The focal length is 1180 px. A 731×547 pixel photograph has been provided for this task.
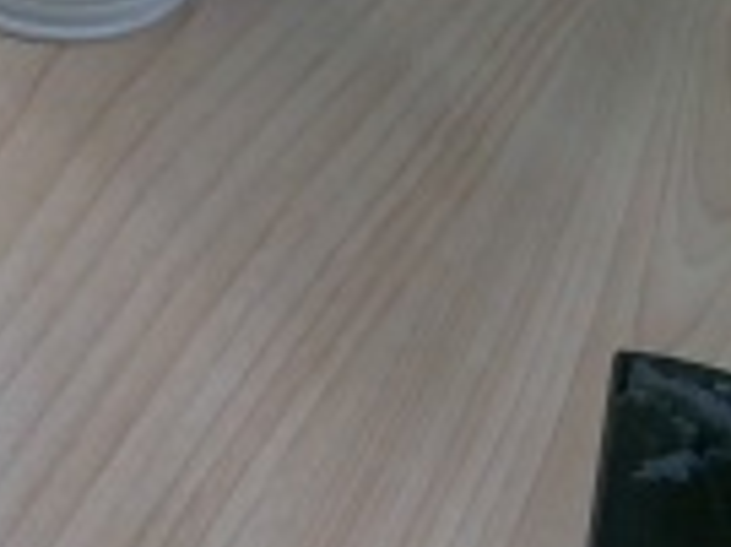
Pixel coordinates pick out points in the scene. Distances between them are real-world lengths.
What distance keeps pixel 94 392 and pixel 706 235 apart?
13.8 centimetres

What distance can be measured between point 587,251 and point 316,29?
71mm

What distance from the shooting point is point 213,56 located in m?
0.23

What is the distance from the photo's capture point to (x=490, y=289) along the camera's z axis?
233 mm

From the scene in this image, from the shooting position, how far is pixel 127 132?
8.58 inches

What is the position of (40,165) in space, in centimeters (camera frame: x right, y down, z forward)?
(-5.8, -2.0, 20.7)

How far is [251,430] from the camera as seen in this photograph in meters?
0.20

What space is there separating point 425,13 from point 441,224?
0.176 ft

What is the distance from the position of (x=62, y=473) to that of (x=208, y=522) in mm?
25

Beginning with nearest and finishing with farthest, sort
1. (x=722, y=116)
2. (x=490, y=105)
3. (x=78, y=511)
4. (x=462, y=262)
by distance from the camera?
(x=78, y=511) < (x=462, y=262) < (x=490, y=105) < (x=722, y=116)

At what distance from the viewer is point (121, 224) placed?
0.21m

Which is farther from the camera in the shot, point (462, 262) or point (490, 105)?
point (490, 105)

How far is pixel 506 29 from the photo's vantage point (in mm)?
271

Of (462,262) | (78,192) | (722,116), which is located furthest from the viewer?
(722,116)

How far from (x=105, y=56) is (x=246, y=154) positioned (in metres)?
0.03

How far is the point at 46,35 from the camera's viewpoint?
0.720ft

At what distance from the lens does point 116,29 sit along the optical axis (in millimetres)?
225

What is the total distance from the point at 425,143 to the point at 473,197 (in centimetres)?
1.5

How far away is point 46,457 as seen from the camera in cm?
17.9

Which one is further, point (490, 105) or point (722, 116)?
point (722, 116)

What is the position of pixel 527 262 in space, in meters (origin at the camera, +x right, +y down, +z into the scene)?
(0.030, -0.001, 0.240)

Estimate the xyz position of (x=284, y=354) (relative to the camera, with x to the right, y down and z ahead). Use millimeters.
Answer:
(-15, 14, 207)

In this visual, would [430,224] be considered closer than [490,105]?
Yes
